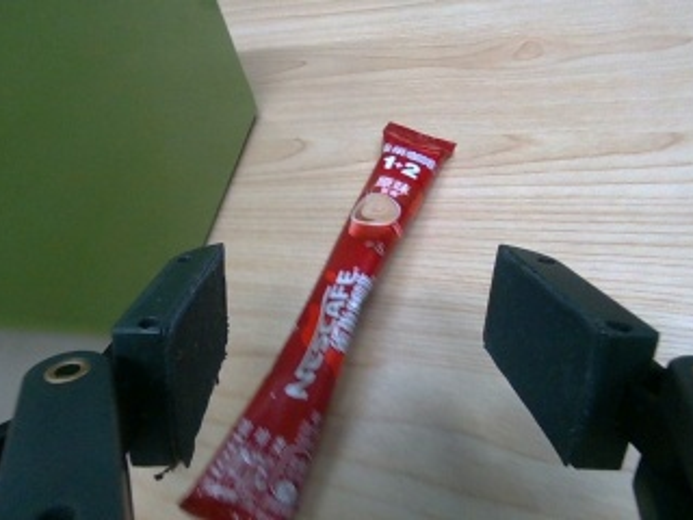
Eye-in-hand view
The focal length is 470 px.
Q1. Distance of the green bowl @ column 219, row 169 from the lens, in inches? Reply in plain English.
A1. This photo doesn't show any green bowl.

Q2. Need depth of the green box wall @ column 57, row 141 from the camera. [inches] Reply in plain English.
A2. 4.2 in or so.

Q3. Need depth of pixel column 118, row 239 from the camera. [inches] Reply in plain English.
A3. Approximately 5.0 in.

Q4. Check whether pixel column 94, row 276 lies at a greater depth than pixel column 22, row 248.
A4. yep

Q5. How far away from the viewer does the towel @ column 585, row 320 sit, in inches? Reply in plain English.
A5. I don't see the towel anywhere in the frame.

